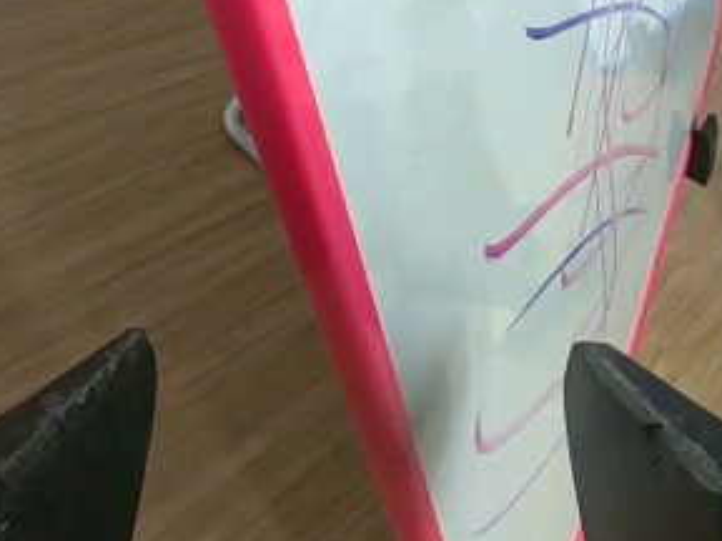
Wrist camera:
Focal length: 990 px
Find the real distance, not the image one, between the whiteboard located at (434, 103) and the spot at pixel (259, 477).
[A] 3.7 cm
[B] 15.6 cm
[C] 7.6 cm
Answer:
B
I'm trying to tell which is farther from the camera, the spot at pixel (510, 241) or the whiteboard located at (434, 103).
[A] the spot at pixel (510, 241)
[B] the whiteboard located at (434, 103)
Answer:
A
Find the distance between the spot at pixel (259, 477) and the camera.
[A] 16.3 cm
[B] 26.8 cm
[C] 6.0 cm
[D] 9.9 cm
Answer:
B
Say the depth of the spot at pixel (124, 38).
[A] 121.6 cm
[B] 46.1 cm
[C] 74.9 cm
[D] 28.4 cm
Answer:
D
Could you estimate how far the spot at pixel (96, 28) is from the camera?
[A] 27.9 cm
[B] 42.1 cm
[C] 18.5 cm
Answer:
A
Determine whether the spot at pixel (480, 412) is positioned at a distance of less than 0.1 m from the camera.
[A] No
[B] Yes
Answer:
A
